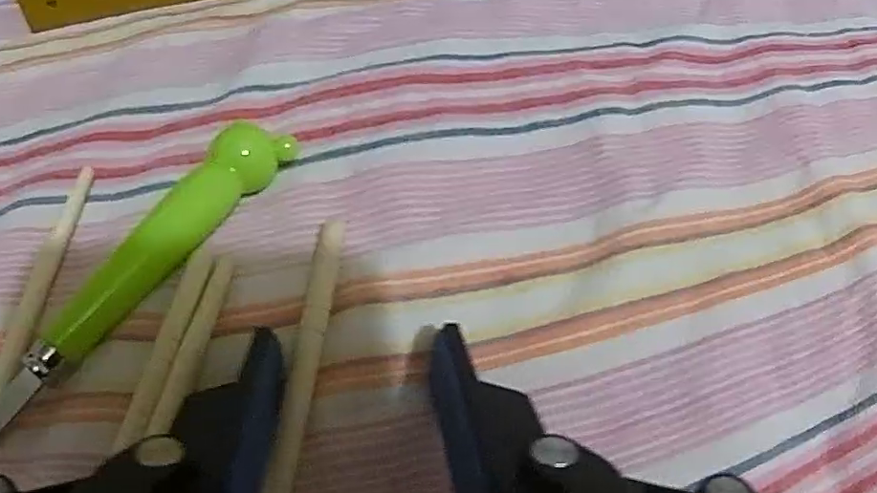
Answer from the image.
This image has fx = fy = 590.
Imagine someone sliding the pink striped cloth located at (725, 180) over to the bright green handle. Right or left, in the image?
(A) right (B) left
B
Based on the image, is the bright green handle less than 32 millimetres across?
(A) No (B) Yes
B
